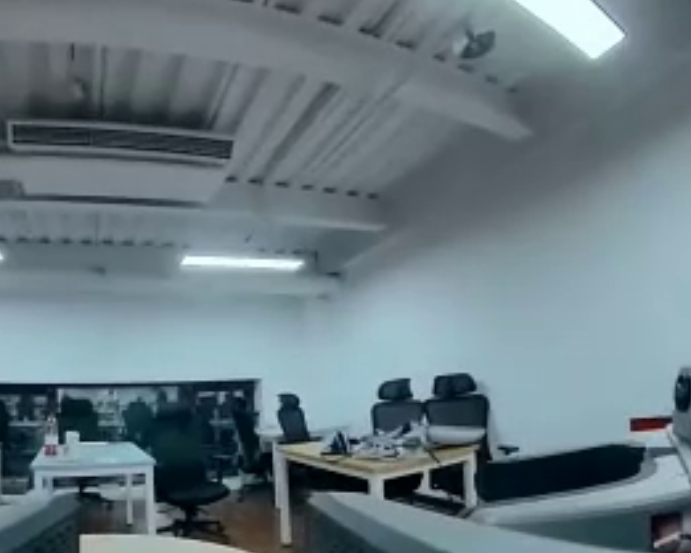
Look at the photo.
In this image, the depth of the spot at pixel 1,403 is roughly 10.1 feet.
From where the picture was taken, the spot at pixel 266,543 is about 8.6 feet away.
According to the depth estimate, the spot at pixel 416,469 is 6.6 feet from the camera.
